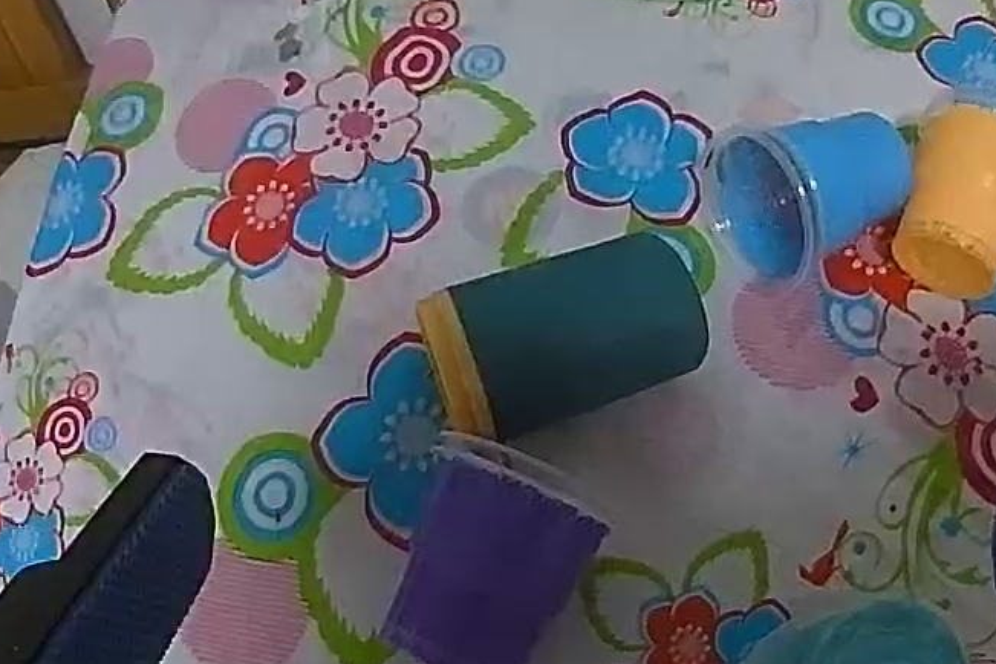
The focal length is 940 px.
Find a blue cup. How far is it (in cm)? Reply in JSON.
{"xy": [803, 185], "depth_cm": 38.3}
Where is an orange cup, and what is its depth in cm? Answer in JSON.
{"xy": [982, 172], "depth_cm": 40.3}
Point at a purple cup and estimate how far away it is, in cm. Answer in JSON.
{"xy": [507, 545], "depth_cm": 30.0}
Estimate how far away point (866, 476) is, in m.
0.378
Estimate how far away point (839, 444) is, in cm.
38.8
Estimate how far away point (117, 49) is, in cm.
52.6
